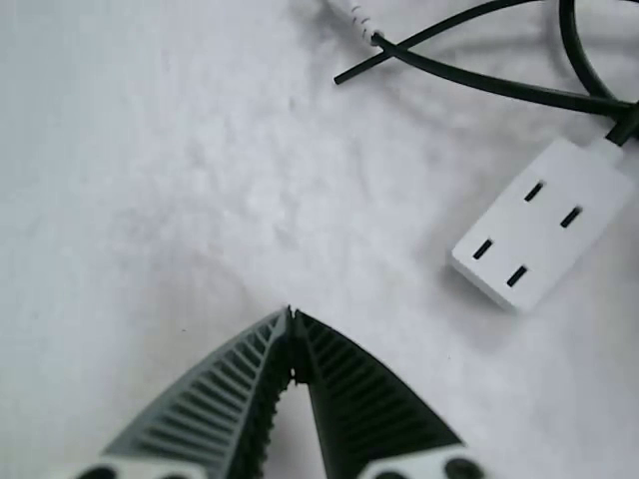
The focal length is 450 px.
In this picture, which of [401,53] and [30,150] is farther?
[30,150]

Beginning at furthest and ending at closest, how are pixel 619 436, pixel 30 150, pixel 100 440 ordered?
pixel 30 150
pixel 100 440
pixel 619 436

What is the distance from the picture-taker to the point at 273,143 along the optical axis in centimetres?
17.3

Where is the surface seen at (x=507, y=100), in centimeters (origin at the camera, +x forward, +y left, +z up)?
(14.8, -6.4, 4.3)

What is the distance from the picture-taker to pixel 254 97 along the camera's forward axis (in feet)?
0.590

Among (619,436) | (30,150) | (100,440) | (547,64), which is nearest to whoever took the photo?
(619,436)

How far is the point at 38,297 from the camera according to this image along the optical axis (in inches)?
7.68

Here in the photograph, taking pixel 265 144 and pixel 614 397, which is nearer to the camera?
pixel 614 397

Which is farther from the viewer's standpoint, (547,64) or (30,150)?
(30,150)

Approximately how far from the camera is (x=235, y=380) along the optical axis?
10.1cm

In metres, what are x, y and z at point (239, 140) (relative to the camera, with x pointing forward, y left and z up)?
(0.178, 0.028, 0.037)

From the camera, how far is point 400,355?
0.144 m

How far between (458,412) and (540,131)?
9.0 centimetres

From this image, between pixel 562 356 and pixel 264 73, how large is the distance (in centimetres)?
14.3

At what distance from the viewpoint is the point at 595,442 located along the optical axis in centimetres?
12.5

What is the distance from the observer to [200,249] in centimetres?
17.4

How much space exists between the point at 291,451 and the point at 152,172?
12.0cm

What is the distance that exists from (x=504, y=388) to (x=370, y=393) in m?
0.058

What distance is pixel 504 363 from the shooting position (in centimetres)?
13.5

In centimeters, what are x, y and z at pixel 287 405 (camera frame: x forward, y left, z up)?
(15.1, 0.8, -5.7)

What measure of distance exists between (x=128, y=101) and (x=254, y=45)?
0.062 meters

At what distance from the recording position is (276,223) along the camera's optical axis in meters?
0.166

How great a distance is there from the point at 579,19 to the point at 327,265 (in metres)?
0.113
